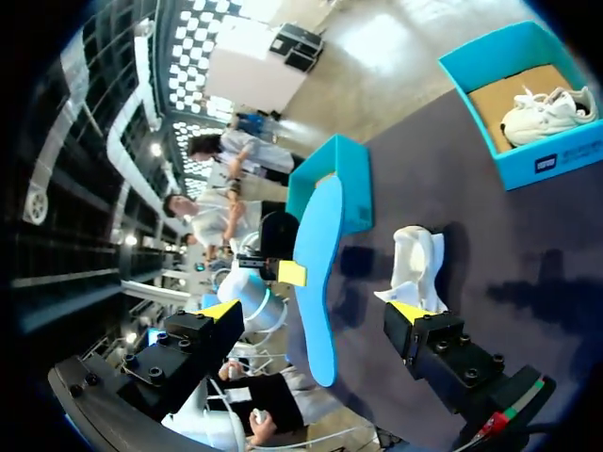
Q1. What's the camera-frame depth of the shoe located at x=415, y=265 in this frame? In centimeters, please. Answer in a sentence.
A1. The shoe located at x=415, y=265 sits 40.6 centimeters from the camera.

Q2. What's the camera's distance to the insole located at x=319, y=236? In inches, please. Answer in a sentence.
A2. From the lens, the insole located at x=319, y=236 is about 8.4 inches away.

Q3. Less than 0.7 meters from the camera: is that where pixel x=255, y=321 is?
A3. Yes

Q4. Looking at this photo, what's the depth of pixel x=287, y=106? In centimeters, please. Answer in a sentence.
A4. Looking through the camera, pixel x=287, y=106 is about 516.3 centimeters away.

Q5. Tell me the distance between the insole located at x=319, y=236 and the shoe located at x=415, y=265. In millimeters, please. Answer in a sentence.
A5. The Euclidean distance from the insole located at x=319, y=236 to the shoe located at x=415, y=265 measures 302 millimeters.

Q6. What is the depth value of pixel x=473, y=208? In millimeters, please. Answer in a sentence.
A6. Looking through the camera, pixel x=473, y=208 is about 323 millimeters away.

